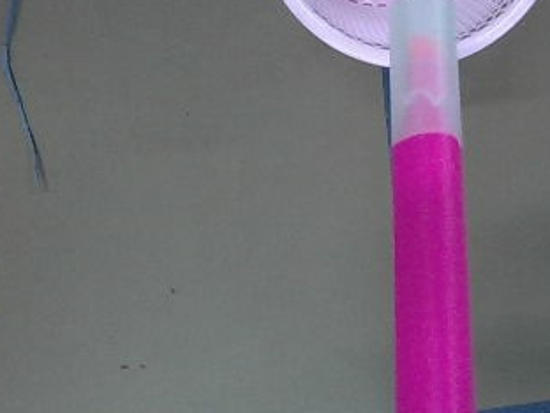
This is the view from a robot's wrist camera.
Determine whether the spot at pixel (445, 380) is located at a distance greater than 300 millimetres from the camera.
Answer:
Nope.
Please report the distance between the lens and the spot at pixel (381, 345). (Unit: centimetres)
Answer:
Approximately 39.4 centimetres.
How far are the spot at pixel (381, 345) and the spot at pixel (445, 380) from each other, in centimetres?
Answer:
Approximately 24.9 centimetres.
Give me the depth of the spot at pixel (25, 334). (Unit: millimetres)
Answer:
Approximately 395 millimetres.
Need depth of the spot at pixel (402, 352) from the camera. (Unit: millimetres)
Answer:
Approximately 155 millimetres.
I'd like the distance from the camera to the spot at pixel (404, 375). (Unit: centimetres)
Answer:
Approximately 15.2 centimetres.
